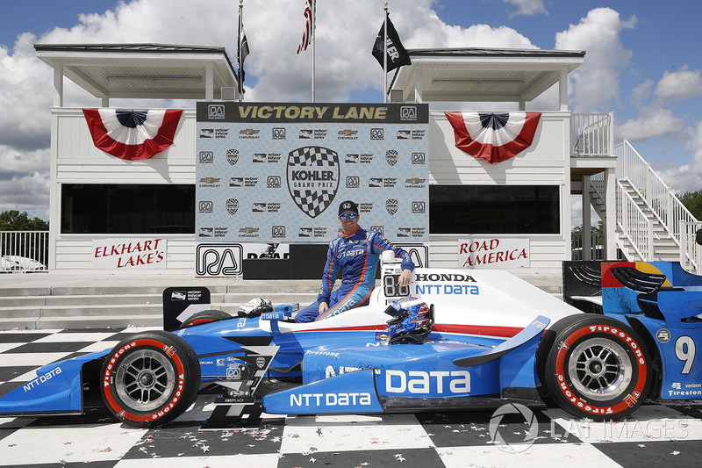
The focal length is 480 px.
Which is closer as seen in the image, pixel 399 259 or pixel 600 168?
pixel 399 259

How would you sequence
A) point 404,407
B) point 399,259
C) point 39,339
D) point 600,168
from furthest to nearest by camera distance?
point 600,168 → point 39,339 → point 399,259 → point 404,407

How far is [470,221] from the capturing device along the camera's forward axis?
13281mm

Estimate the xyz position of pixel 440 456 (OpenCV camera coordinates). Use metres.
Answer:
(0.51, 1.26, 2.75)

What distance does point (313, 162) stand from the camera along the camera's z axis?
38.5 feet

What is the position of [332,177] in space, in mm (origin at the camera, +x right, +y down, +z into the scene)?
(-457, -1361, 11727)

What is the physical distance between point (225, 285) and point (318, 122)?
4682mm

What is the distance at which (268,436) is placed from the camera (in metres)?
3.07

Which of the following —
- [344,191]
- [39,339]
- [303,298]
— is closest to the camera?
[39,339]

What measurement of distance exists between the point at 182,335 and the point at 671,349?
11.4 ft

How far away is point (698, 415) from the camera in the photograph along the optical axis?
340 centimetres

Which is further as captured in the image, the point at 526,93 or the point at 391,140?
the point at 526,93

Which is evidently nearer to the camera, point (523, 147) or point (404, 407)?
point (404, 407)

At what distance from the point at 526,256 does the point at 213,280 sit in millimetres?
8212

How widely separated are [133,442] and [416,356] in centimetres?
186

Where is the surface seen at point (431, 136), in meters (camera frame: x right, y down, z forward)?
(2.20, -2.67, 13.28)

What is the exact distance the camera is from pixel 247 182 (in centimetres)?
1158

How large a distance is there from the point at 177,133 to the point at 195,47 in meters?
2.41

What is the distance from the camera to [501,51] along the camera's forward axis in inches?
529

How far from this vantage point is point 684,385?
129 inches

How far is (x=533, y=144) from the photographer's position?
44.1 feet

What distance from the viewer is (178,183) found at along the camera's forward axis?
43.0 ft

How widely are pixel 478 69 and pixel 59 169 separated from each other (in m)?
11.9
